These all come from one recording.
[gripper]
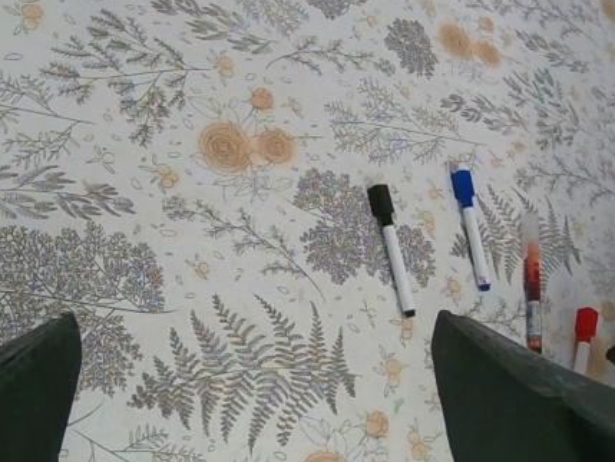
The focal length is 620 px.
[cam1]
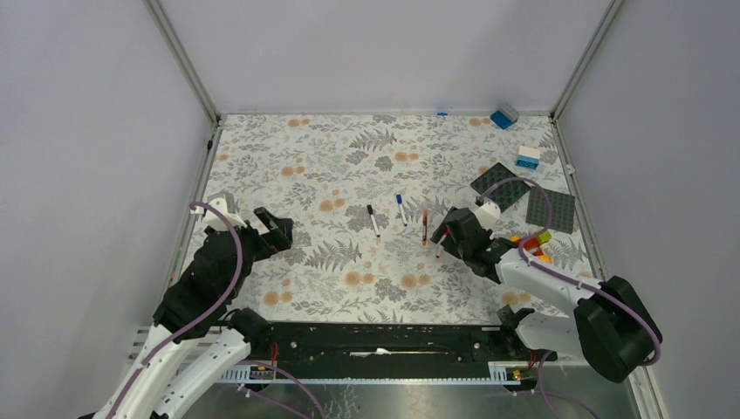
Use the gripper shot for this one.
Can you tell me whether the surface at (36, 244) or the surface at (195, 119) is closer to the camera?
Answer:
surface at (36, 244)
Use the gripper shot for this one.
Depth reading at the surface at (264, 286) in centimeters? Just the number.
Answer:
41.9
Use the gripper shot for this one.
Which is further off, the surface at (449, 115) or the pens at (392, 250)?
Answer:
surface at (449, 115)
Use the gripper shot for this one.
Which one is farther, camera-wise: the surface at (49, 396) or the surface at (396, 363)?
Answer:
surface at (396, 363)
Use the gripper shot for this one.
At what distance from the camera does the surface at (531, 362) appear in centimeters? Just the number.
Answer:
10.8
